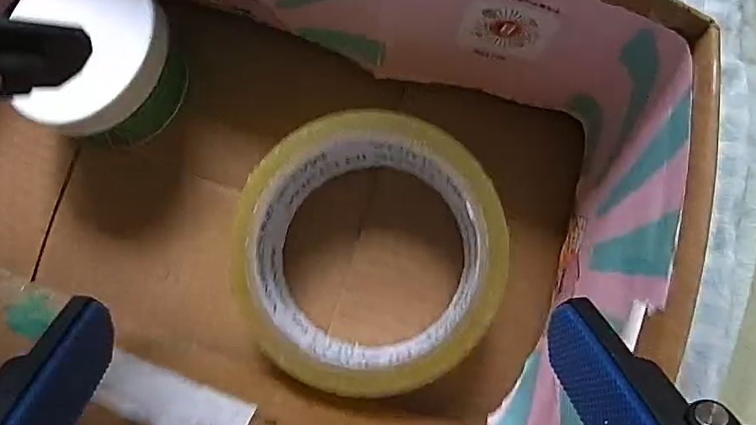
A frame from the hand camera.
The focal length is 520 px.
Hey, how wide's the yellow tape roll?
9.1 centimetres
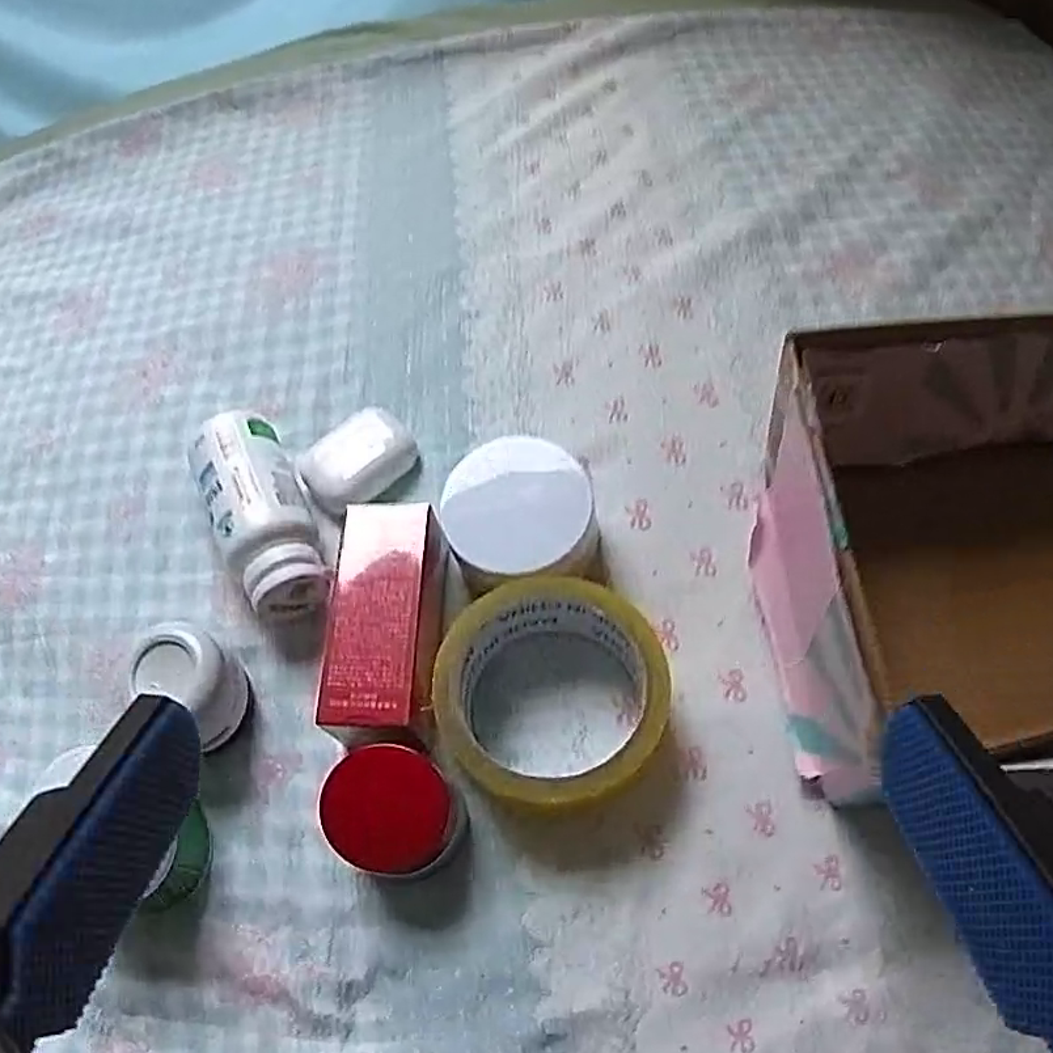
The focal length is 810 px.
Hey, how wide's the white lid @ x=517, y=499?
6.9 centimetres
